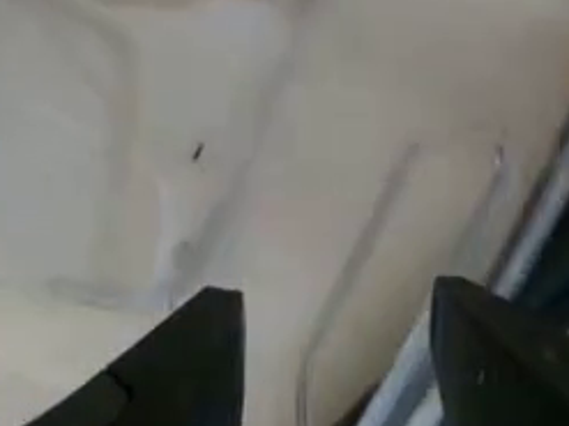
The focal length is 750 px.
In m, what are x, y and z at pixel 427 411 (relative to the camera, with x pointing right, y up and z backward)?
(0.044, -0.060, -0.235)

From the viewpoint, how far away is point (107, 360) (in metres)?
0.240

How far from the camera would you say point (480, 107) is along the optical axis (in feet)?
0.708

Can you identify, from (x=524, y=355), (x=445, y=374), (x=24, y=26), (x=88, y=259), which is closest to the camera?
(x=524, y=355)

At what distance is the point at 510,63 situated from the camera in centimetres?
21.0

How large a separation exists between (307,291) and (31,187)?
0.294ft

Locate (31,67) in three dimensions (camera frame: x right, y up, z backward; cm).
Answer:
(-6.4, 3.7, -18.8)

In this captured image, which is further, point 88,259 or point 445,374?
point 88,259

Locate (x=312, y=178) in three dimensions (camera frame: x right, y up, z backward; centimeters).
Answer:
(0.8, 1.0, -21.9)

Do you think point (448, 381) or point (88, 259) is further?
point (88, 259)

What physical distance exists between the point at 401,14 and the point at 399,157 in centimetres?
4.3

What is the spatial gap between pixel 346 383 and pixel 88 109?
12.9cm

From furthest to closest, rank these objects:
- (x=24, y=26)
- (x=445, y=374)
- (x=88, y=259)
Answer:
(x=88, y=259) > (x=24, y=26) > (x=445, y=374)

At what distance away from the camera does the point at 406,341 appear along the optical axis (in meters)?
0.252

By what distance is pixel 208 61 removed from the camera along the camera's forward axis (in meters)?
0.195

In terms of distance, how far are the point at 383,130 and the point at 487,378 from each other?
0.437 feet

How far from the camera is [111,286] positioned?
22.6 centimetres

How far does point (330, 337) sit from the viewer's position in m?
0.250

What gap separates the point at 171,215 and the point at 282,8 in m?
0.067

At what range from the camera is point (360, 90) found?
0.679 feet

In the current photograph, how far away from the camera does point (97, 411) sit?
6.7 cm

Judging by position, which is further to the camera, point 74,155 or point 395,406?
point 395,406

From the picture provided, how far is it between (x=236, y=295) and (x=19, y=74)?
0.389 ft
